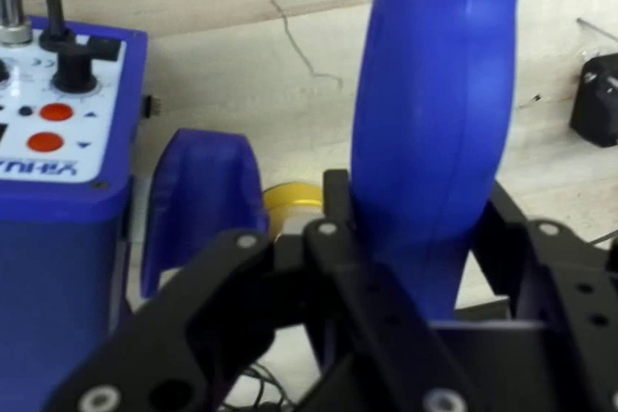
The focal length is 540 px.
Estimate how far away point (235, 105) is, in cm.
32.6
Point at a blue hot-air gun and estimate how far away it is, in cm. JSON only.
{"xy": [436, 70], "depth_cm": 11.7}
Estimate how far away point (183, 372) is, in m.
0.084
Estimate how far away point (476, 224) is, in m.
0.140
